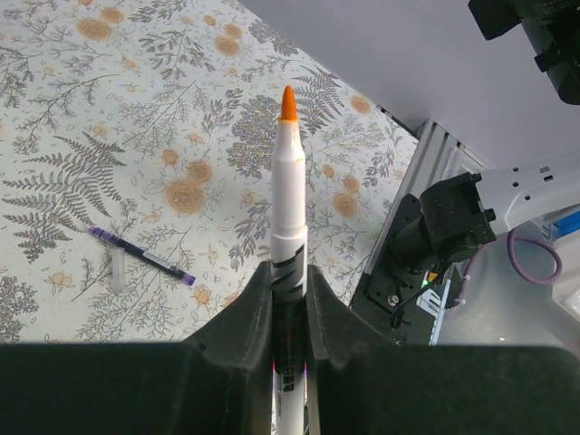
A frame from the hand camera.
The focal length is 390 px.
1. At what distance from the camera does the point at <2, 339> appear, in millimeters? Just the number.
325
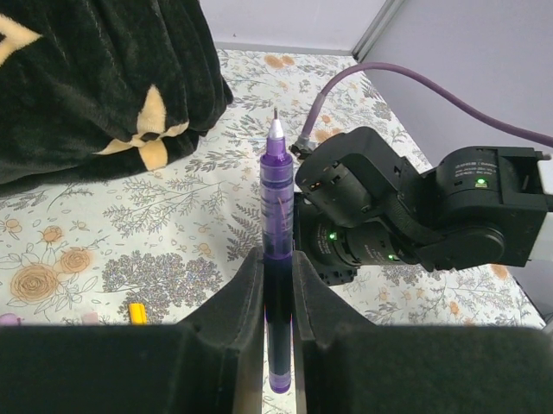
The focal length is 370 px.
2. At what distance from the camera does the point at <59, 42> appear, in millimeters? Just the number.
319
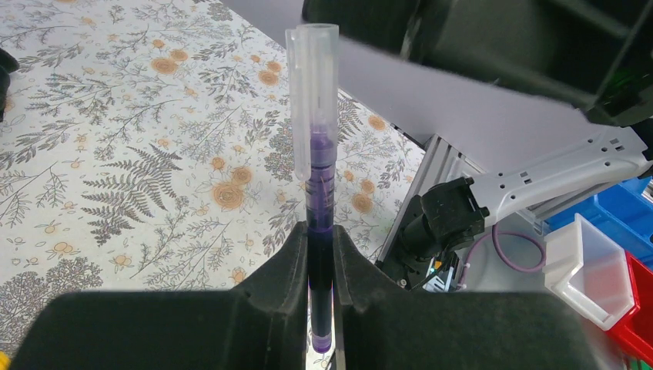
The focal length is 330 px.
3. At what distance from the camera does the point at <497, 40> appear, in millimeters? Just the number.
86
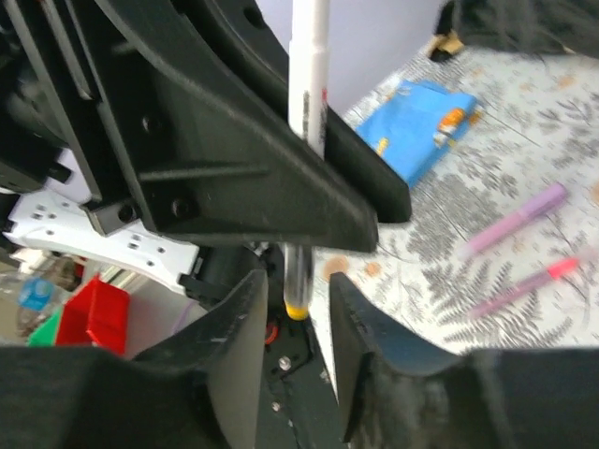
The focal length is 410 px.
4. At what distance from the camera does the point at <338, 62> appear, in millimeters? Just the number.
665
